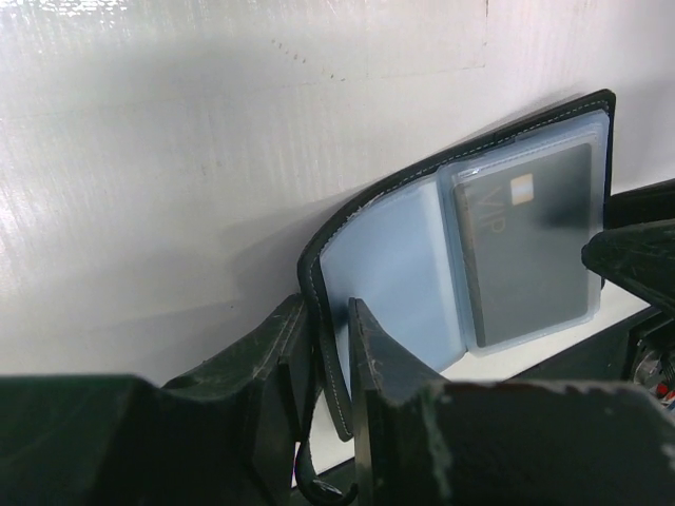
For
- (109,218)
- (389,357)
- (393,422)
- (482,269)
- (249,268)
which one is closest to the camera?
(393,422)

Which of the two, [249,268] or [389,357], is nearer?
[389,357]

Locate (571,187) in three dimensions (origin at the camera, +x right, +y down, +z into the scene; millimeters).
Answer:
(94, -29, 167)

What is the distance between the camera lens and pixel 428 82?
0.467 feet

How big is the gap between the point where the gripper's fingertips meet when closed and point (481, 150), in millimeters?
82

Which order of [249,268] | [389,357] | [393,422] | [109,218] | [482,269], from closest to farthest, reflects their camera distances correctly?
[393,422]
[389,357]
[109,218]
[249,268]
[482,269]

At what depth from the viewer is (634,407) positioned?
0.105 ft

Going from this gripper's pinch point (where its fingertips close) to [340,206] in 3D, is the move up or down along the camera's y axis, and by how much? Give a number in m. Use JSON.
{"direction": "up", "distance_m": 0.034}

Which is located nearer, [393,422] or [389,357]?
[393,422]

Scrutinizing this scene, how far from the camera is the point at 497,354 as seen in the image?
8.85 inches

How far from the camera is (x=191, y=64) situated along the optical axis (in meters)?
0.11

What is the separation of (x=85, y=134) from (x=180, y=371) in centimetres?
8.0

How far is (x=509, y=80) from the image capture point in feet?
0.52

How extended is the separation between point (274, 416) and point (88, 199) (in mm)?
78

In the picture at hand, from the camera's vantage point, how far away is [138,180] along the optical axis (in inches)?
4.45

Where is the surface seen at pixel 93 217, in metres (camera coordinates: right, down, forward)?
(-0.068, -0.011, 0.111)

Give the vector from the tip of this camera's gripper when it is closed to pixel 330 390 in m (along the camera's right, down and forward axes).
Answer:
(0.000, 0.036, 0.011)

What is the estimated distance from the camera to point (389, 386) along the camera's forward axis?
0.07 m

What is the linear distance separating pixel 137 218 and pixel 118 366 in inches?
1.94

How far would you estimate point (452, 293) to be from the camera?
0.588 feet

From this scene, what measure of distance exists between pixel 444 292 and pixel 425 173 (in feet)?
0.18

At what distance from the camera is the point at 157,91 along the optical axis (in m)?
0.11

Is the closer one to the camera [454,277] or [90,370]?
[90,370]

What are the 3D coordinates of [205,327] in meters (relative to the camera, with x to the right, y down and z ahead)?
(-0.046, 0.024, 0.138)

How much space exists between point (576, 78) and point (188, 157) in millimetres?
161

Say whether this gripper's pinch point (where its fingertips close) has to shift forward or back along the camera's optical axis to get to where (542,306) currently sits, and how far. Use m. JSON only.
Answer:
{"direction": "forward", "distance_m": 0.043}

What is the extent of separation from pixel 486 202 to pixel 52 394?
153mm
